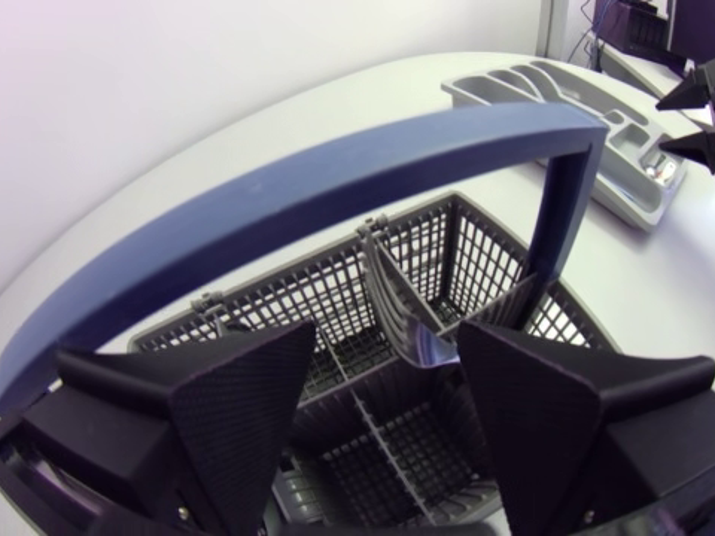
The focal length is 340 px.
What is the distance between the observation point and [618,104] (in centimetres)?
40.4

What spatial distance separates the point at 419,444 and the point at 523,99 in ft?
1.51

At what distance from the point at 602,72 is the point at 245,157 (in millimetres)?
1328

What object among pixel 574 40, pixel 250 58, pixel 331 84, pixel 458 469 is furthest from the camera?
pixel 574 40

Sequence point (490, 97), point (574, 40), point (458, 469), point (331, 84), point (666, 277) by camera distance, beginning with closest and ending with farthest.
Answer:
point (458, 469), point (666, 277), point (490, 97), point (331, 84), point (574, 40)

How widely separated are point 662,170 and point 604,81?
1.295 ft

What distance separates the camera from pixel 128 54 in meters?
0.37

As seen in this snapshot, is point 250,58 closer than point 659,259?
No

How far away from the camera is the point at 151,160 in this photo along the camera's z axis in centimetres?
52.4

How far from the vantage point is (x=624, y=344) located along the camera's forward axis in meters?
0.22

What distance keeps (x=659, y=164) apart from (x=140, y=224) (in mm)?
795

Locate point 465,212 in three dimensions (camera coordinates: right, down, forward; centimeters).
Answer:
(6.6, -3.4, 19.7)

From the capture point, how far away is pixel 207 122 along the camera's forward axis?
55.2 centimetres

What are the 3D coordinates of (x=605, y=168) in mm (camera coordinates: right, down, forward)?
(325, -126, 343)

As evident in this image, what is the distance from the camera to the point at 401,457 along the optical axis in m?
0.21

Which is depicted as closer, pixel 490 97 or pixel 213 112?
pixel 490 97

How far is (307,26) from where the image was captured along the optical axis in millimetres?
533

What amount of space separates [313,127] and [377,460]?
472mm

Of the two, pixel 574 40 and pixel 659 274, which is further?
pixel 574 40

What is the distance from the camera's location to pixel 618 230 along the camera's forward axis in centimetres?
29.6

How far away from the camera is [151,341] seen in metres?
0.18

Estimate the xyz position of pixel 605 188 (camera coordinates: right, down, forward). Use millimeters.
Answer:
(272, -84, 291)

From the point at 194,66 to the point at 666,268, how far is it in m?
0.75
